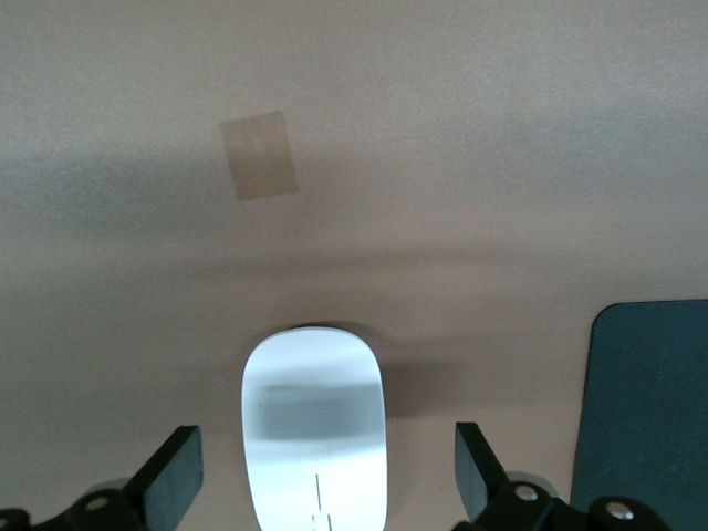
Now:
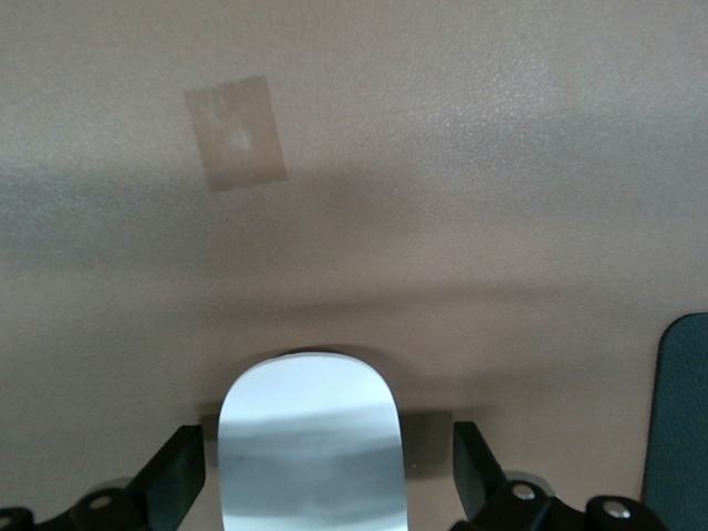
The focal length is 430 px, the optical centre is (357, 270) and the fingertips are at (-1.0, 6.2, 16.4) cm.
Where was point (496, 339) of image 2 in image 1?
[461, 310]
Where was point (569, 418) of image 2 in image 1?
[518, 380]
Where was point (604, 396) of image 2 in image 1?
[547, 364]
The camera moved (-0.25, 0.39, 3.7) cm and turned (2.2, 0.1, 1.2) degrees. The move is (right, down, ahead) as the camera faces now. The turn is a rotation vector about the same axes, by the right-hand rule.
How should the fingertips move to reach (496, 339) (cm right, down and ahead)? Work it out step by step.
In image 1: (461, 310)
Lens distortion: small
With the camera's turn undone = (461, 310) rotated by (-2.2, -0.1, -1.2) degrees = (462, 325)
Shift in x = 462 - 496 = -34 px
Pixels from centre = 462 - 357 = 105 px
Depth = (focal length * move right - pixels from centre * move ahead) / shift = (430 * (-0.25) - 105 * 3.7) / (-34) = (-107.5 - 388.5) / (-34) = -496 / (-34) = 14.6 cm
Right of the camera = (x - centre x) * depth / focal length = (496 - 357) * 14.6 / 430 = 4.7 cm
Down from the camera = (y - centre y) * depth / focal length = (339 - 270) * 14.6 / 430 = 2.3 cm
Offset = (right, down, depth) - fingertips = (4.7, 2.3, 14.6) - (-1.0, 6.2, 16.4) = (5.7, -3.9, -1.8) cm
Between the fingers? no
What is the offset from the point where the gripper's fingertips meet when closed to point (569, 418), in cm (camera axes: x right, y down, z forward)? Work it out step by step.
In image 1: (518, 380)
Lens distortion: small
With the camera's turn undone = (518, 380) rotated by (-2.2, -0.1, -1.2) degrees = (521, 394)
Shift in x = 521 - 569 = -48 px
Pixels from centre = 521 - 357 = 164 px
Depth = (focal length * move right - pixels from centre * move ahead) / shift = (430 * (-0.25) - 164 * 3.7) / (-48) = (-107.5 - 606.8) / (-48) = -714.3 / (-48) = 14.9 cm
Right of the camera = (x - centre x) * depth / focal length = (569 - 357) * 14.9 / 430 = 7.3 cm
Down from the camera = (y - centre y) * depth / focal length = (418 - 270) * 14.9 / 430 = 5.1 cm
Offset = (right, down, depth) - fingertips = (7.3, 5.1, 14.9) - (-1.0, 6.2, 16.4) = (8.3, -1.1, -1.5) cm
Between the fingers? no
